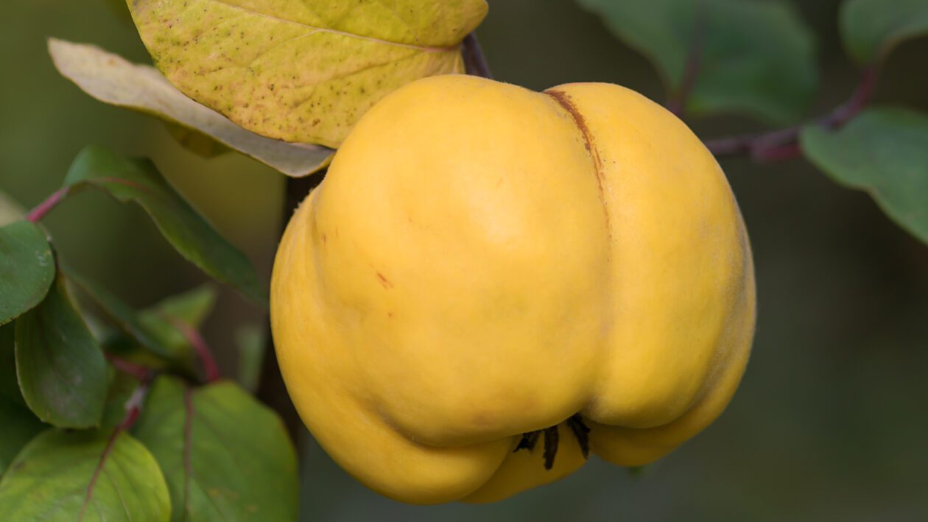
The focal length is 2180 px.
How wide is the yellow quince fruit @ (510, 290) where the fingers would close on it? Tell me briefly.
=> Something like 8.5 cm.
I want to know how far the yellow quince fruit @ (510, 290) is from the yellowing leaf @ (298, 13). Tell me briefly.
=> Estimated: 6.7 cm.
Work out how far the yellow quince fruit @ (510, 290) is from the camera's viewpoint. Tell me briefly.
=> Roughly 37.6 cm.
